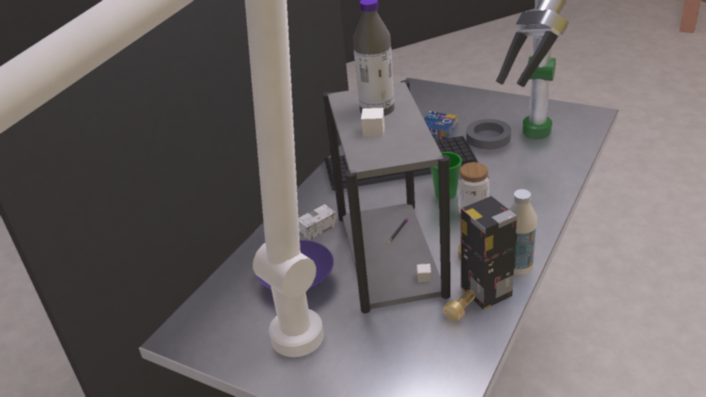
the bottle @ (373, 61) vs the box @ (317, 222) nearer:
bottle
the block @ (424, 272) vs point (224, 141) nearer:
block @ (424, 272)
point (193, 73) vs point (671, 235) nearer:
point (193, 73)
